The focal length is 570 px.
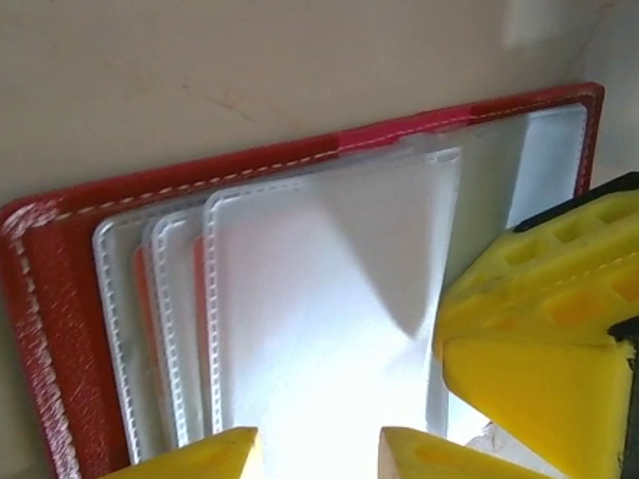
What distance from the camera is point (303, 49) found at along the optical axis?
9.7 cm

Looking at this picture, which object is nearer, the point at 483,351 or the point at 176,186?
the point at 176,186

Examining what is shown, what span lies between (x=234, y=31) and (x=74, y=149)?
0.03 metres

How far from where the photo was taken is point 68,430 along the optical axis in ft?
0.28

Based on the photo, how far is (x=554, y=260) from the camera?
13.0cm

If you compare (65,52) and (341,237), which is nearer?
(65,52)

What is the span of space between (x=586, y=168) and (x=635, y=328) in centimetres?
8.4

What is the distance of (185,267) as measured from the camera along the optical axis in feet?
0.28

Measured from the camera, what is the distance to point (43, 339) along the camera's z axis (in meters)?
0.08

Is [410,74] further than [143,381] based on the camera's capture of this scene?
Yes

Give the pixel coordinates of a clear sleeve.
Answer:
[323, 287]

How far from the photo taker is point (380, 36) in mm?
107

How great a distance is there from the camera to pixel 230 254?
9.1 centimetres

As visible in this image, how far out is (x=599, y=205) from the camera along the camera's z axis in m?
0.14

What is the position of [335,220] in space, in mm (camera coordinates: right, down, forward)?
(3, -4, 103)

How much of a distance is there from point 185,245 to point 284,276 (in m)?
0.02

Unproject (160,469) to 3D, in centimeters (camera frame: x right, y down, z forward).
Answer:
(-2.1, 3.1, 7.5)

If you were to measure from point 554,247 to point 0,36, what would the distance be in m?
0.12
